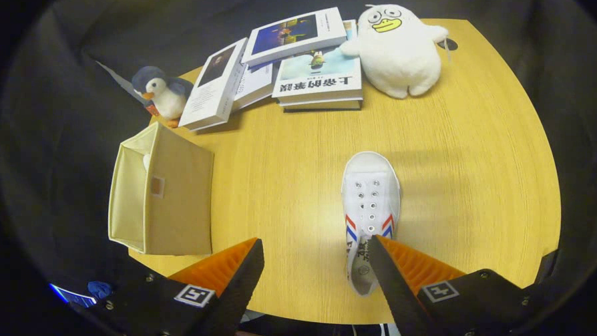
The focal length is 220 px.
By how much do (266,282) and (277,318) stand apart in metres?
0.098

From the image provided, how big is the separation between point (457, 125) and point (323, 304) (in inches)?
17.51

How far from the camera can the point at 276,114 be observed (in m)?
0.478

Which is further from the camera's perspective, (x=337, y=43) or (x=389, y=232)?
(x=337, y=43)

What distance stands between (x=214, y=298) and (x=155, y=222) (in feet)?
1.050

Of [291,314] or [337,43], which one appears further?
[337,43]

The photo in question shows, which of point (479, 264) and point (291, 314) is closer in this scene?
point (479, 264)

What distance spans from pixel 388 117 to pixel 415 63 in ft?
0.438

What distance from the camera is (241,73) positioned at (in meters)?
0.483

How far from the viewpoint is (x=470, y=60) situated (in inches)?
13.65

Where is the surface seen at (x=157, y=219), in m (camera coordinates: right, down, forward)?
(-0.246, 0.106, 0.316)

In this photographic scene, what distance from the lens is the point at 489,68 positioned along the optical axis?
1.059 feet

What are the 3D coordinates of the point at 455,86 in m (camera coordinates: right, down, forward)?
(0.330, -0.195, 0.347)

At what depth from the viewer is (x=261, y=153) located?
0.458 m

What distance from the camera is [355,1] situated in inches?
17.61

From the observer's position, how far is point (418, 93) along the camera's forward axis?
347 mm

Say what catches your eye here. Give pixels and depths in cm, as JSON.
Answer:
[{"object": "wooden table", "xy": [483, 186], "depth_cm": 27.5}, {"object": "beige fabric storage box", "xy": [162, 200], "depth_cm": 33.7}]

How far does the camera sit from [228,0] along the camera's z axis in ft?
1.532
